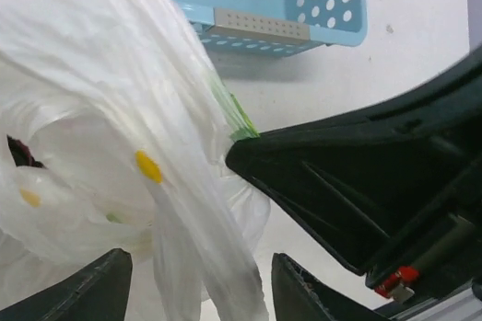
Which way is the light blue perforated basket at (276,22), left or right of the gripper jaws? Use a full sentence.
Relative to my fingers, the light blue perforated basket is on my right.

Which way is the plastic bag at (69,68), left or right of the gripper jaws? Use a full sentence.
Relative to my fingers, the plastic bag at (69,68) is on my left.

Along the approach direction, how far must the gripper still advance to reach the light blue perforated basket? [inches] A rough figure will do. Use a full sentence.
Measured along the approach axis, the fingertips are short of the light blue perforated basket by 7 in.

